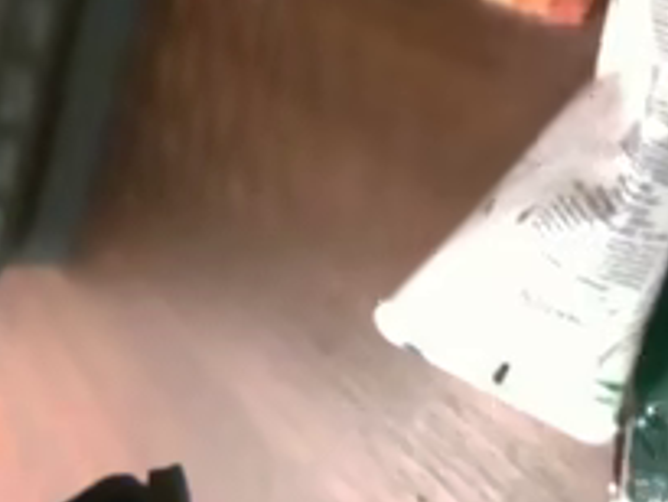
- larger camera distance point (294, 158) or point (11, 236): Point (11, 236).
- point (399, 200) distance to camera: 38.5cm.
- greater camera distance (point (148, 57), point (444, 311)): Point (148, 57).
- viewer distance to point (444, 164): 36.4cm.
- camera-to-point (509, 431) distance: 33.5cm.
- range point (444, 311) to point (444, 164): 8.3cm.
